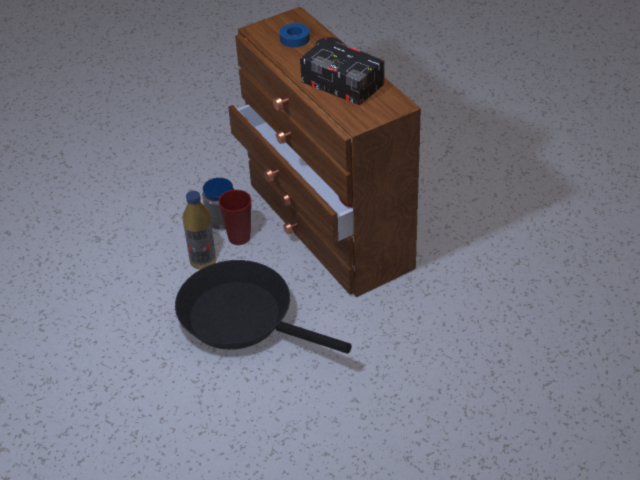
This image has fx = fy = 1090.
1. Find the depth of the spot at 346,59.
210 cm
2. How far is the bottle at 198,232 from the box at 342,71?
49 cm
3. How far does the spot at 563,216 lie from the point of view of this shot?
247 cm
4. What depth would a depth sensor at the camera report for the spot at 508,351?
219 cm
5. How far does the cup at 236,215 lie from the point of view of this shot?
237 cm
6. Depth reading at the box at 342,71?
207 cm
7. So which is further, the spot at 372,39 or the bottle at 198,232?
the spot at 372,39
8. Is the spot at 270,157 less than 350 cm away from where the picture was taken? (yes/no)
yes
